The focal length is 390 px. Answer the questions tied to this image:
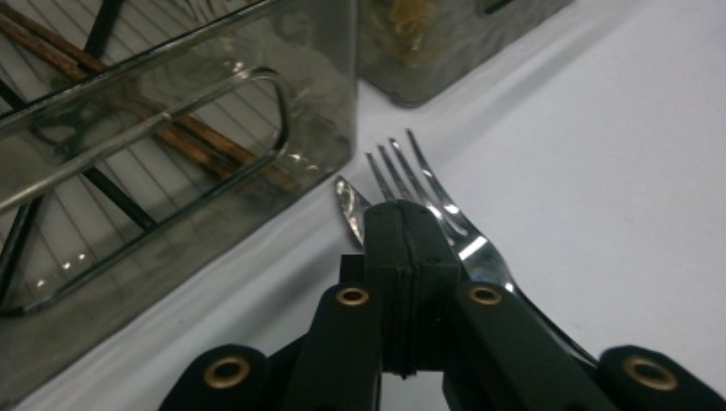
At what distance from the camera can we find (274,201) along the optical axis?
0.138m

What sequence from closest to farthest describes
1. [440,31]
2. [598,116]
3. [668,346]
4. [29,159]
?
1. [29,159]
2. [668,346]
3. [440,31]
4. [598,116]

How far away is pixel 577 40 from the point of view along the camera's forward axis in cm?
20.8

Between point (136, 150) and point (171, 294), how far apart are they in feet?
0.219

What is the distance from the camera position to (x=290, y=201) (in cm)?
14.6

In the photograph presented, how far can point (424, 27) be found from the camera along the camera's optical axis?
14.5 centimetres

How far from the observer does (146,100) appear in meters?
0.078

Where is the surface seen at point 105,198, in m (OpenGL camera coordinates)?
(-0.097, 0.003, -0.144)

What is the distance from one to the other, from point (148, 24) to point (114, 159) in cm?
9.8

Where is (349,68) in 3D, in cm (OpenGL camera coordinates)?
(-0.4, 4.3, -12.2)

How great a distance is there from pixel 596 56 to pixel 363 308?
0.672 feet

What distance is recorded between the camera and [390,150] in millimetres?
164

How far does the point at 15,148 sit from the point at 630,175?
7.64 inches

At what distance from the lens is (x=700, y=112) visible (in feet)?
0.585

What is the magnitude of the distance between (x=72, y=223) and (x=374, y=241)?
0.122 m

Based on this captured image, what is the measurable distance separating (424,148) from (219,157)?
0.083 m

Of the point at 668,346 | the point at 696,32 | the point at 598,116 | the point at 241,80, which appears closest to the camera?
the point at 241,80

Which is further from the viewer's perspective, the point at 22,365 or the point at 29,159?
the point at 22,365

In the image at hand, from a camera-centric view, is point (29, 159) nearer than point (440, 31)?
Yes

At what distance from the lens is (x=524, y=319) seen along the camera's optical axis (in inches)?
2.50

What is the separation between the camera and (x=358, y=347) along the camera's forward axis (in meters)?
0.057

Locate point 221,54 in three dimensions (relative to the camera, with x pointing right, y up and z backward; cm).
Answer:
(-3.1, 3.3, -8.4)

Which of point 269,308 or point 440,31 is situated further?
point 440,31
